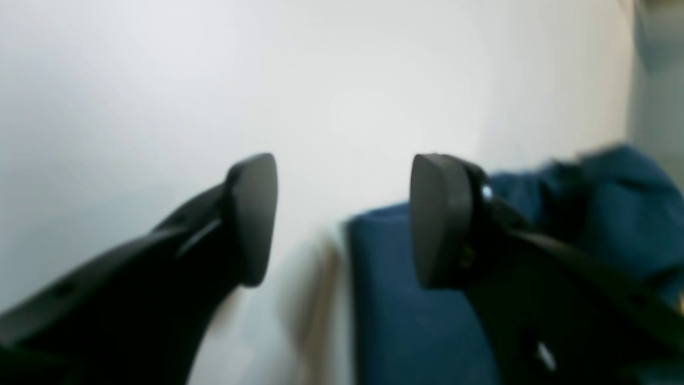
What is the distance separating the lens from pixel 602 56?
0.43 metres

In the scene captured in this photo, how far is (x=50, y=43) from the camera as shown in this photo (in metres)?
0.10

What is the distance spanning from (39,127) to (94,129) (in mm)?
14

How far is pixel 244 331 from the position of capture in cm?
13.7

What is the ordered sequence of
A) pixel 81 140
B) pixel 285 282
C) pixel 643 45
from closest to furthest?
pixel 81 140 < pixel 285 282 < pixel 643 45

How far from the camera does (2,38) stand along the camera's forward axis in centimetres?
9.2

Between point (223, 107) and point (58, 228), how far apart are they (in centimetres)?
6.9

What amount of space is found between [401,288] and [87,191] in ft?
0.50

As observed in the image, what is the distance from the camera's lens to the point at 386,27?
7.30 inches

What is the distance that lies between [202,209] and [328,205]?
0.283 ft

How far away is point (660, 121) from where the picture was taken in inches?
21.42

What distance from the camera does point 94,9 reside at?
106mm

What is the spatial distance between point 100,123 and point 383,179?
13.1 centimetres

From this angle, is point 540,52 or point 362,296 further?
point 540,52

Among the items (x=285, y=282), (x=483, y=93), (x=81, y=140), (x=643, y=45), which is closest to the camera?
(x=81, y=140)

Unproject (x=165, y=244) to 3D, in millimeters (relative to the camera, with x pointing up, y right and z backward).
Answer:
(-11, -37, -67)

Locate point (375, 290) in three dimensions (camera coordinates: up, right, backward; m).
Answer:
(-0.053, 0.019, -0.173)

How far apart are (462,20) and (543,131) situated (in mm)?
158

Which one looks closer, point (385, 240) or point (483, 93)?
point (385, 240)

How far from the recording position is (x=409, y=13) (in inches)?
7.76

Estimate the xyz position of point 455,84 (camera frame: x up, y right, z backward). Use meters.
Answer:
(0.077, 0.082, -0.227)

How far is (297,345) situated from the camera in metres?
0.15

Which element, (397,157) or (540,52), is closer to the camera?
(397,157)
